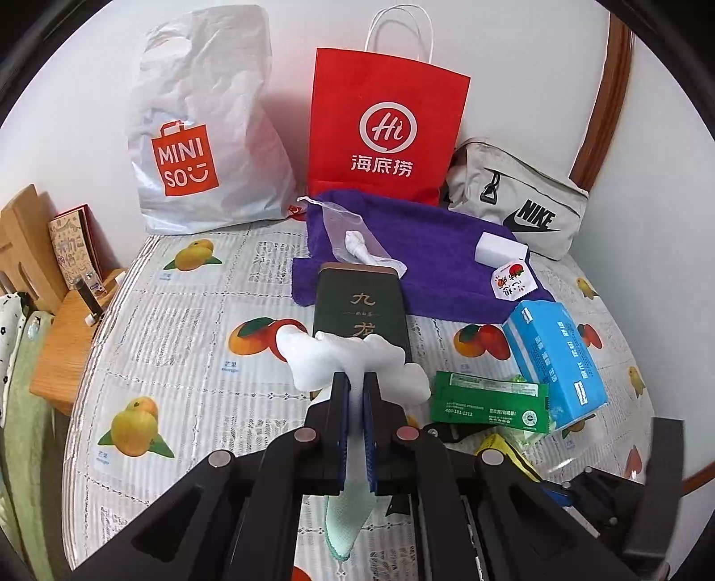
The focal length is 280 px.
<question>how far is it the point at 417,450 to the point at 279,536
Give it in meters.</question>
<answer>~0.046 meters</answer>
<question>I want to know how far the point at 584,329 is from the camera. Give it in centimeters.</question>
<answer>~35.0 centimeters</answer>
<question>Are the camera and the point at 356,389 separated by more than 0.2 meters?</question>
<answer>no</answer>
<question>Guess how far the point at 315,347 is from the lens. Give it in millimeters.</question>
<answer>~122 millimeters</answer>
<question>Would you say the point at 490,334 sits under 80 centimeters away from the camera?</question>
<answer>yes</answer>
